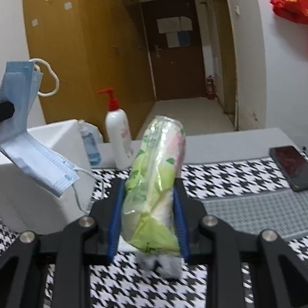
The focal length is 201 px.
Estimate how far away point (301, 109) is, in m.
1.153
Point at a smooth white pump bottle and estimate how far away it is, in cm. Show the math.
Location: (118, 138)
Edge pixels: (109, 87), (125, 168)
Size in pixels = sqrt((125 - 109)^2 + (168 - 87)^2) = 83 px
Actual size ≈ 19.8 cm
Depth = focal length * actual size / size in pixels = 201 * 19.8 / 83 = 47.9 cm
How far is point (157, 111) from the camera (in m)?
3.444
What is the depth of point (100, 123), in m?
1.631
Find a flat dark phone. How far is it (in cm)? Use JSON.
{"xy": [294, 168], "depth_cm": 34.3}
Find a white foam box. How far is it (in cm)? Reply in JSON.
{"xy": [21, 198], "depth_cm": 26.8}
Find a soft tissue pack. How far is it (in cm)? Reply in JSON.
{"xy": [157, 181], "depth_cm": 10.4}
